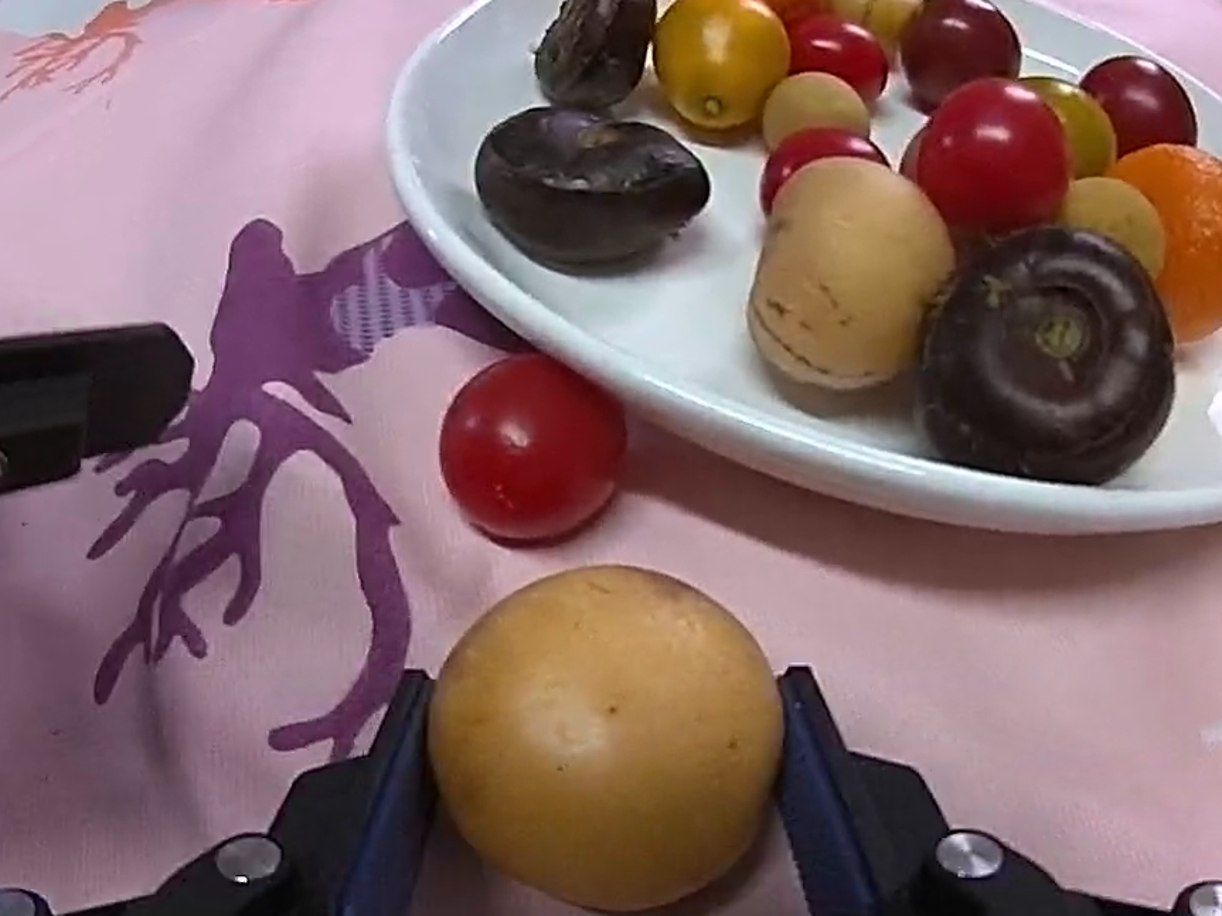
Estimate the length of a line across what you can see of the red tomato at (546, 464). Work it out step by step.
True size ≈ 3.1 cm
Opposite edges: (451, 403), (611, 506)
Apparent size = √((611 - 451)² + (506 - 403)²) = 190 px
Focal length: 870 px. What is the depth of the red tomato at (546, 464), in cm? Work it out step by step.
Depth = focal length · true size / apparent size = 870 · 3.1 / 190 = 14.2 cm
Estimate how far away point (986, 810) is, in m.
0.116
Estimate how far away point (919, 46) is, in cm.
22.6
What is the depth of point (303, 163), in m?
0.209
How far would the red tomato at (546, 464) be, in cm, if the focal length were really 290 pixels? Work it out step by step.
Depth = focal length · true size / apparent size = 290 · 3.1 / 190 = 4.7 cm
